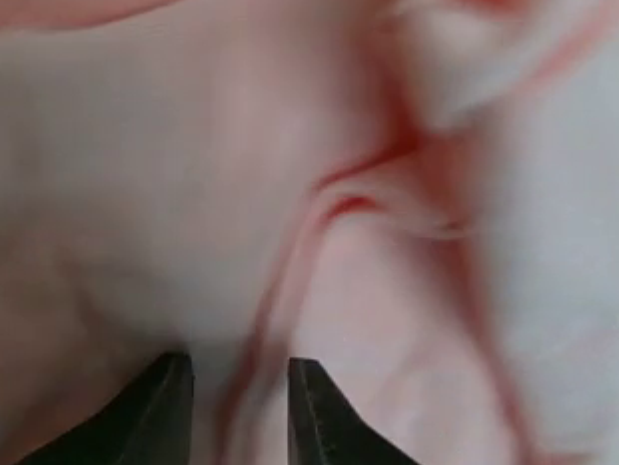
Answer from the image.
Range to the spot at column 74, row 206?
13 centimeters
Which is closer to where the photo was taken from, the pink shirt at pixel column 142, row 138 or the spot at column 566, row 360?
the pink shirt at pixel column 142, row 138
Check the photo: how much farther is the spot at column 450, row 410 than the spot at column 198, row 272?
4 centimeters
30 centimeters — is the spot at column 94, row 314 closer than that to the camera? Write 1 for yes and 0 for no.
1
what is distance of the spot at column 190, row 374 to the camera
14 centimeters
